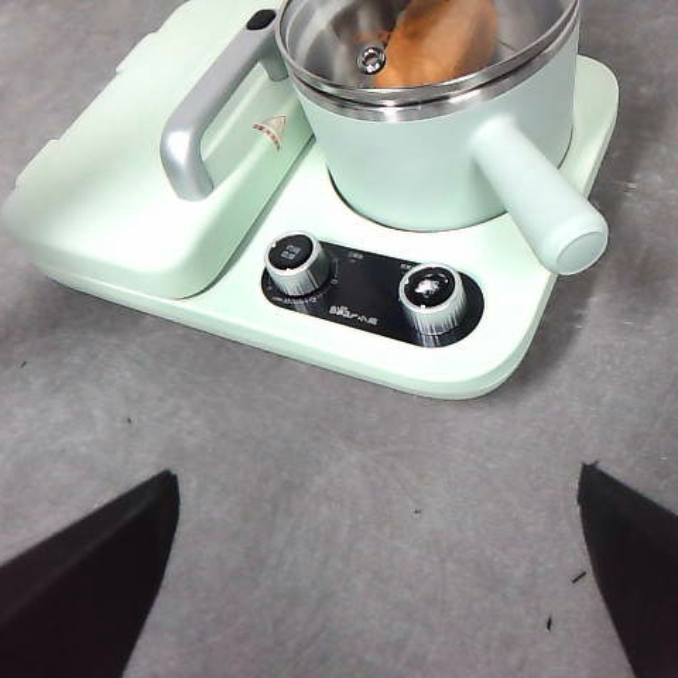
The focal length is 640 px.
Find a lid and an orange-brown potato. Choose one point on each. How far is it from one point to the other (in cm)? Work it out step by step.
Lid: pixel (384, 52), depth ~ 33.9 cm
Orange-brown potato: pixel (444, 38), depth ~ 33.3 cm
Offset across the image ~ 3.1 cm
Depth offset = 33.9 - 33.3 = 0.6 cm
Distance = sqrt(offset across the image**2 + depth offset**2) = sqrt(3.1**2 + 0.6**2) = 3.2 cm
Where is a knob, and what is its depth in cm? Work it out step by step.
Pixel: (431, 290)
Edges: (432, 264), (432, 334)
Apparent span = 334 - 264 = 70 px
Real span ~ 3.6 cm
Depth = focal length * real span / apparent span = 640 * 3.6 / 70 = 32.9 cm
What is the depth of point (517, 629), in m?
0.301
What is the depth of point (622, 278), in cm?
38.9
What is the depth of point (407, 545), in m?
0.333
